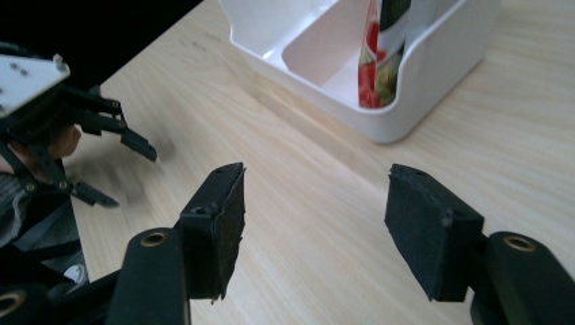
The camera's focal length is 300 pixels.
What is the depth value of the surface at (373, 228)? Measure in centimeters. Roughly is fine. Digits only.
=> 21
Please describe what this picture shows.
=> The picture shows the open dark jaws of a gripper above a light wood-grain surface, with a white container holding a colourful item at the top and another gripper-like device at the left.
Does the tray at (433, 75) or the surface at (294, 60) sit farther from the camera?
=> surface at (294, 60)
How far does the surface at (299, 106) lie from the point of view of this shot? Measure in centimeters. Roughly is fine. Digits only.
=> 30
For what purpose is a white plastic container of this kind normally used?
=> It is normally used for storing or organising items.
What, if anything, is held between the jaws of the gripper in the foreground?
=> The gripper in the foreground is holding nothing between its jaws.
